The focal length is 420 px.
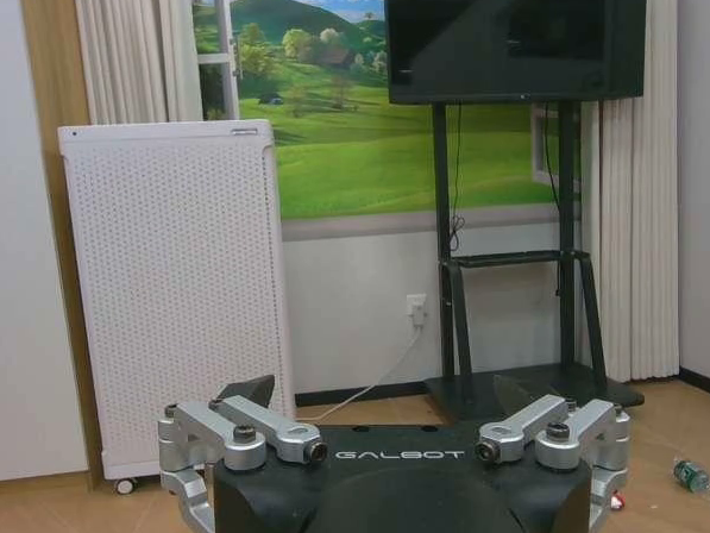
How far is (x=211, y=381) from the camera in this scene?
1045 millimetres

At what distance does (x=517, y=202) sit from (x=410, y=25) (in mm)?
713

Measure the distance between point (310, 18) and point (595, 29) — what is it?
90.7 centimetres

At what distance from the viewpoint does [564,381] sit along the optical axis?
4.732ft

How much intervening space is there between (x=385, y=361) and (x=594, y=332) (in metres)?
0.712

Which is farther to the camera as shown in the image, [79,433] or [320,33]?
[320,33]

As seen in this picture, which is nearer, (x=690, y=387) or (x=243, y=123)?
(x=243, y=123)

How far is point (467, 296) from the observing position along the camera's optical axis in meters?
1.549

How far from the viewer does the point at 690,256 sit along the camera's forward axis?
1504mm

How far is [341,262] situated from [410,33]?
74.8 cm

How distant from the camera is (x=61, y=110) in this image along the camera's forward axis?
1067mm

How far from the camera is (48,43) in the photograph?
1.039 m

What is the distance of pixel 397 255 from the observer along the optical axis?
1504 millimetres

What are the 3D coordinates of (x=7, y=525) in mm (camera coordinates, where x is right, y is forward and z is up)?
(-828, 963, -616)

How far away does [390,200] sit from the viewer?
4.852 ft

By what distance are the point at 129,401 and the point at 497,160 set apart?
1.386m

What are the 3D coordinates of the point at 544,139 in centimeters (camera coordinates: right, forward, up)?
(68.6, 152.1, 46.0)

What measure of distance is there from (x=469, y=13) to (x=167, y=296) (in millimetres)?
1178

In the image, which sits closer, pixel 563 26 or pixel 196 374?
pixel 196 374

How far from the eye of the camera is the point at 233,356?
3.432 ft

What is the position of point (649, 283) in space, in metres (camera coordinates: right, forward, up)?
(1.076, 1.521, -0.064)
